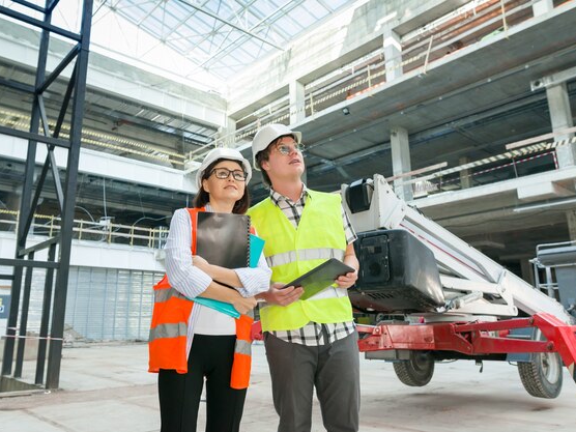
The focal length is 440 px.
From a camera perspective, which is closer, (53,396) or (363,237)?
(363,237)

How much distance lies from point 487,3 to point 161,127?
1645cm

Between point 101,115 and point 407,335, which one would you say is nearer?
point 407,335

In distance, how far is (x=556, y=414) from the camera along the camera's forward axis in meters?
4.36

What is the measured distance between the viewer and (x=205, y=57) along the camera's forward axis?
23.5 m

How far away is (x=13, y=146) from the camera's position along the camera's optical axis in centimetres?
1659

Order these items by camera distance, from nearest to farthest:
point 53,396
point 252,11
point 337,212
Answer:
point 337,212 → point 53,396 → point 252,11

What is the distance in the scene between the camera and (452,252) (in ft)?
16.4

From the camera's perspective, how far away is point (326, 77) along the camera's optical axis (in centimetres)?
2031

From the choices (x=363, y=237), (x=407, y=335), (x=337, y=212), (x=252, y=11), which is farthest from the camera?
(x=252, y=11)

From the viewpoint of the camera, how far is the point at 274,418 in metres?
4.35

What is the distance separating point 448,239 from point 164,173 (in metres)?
17.5

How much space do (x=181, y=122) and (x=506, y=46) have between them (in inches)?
627

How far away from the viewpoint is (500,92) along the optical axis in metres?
14.7

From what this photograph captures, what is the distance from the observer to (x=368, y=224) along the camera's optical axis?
414 cm

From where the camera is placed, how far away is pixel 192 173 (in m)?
21.3

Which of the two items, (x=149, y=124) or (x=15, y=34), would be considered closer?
(x=15, y=34)

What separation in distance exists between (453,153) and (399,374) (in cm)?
1629

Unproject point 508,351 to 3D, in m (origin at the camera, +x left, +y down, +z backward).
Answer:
(-2.09, 1.29, -4.22)

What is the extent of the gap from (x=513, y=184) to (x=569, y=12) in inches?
180

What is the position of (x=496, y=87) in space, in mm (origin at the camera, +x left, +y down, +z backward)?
(-6750, -4154, -14376)

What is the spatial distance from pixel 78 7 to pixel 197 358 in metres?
22.0

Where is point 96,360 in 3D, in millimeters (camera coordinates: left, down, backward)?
(4869, 3668, -11274)
